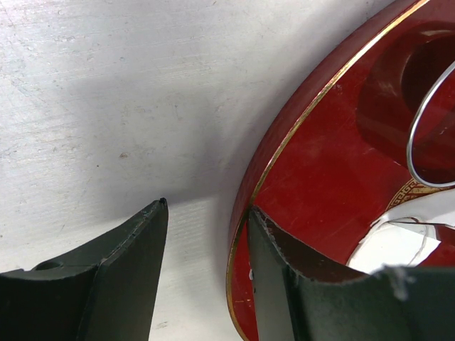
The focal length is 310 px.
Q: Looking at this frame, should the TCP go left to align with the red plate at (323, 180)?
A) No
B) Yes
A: A
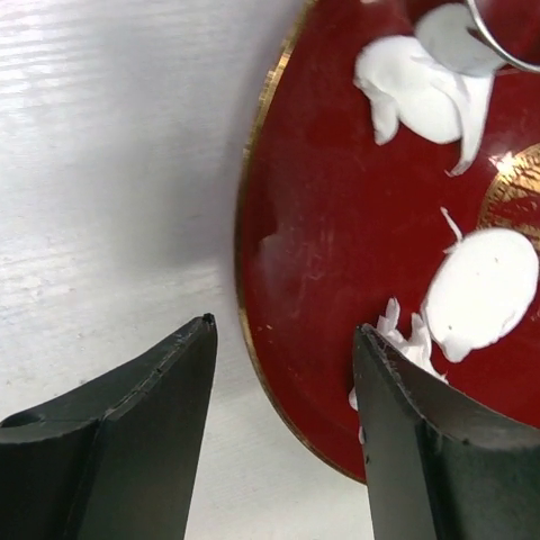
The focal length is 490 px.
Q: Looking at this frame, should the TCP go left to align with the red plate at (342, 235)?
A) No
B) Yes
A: A
